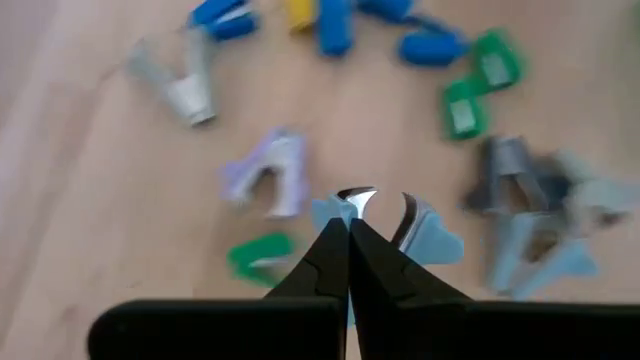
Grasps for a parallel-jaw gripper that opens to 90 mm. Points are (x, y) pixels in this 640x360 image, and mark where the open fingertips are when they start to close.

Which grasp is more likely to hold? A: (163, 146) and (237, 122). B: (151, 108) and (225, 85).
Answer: B

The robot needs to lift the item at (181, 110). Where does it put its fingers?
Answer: [[149, 111], [227, 82]]

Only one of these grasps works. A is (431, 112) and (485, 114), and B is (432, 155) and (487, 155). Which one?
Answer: A

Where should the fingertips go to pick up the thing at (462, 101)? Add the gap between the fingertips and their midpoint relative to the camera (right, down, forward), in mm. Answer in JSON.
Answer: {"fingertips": [[428, 122], [484, 102]], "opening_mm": 42, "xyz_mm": [90, -45, 212]}

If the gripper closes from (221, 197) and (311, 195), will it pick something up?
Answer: Yes

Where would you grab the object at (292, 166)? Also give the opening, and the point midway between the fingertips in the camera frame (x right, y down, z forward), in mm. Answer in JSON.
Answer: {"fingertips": [[196, 182], [334, 177]], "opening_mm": 85, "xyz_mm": [-32, -1, 200]}

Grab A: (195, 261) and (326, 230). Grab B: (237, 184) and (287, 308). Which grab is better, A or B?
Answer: A

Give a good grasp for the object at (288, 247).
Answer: [[216, 277], [312, 232]]

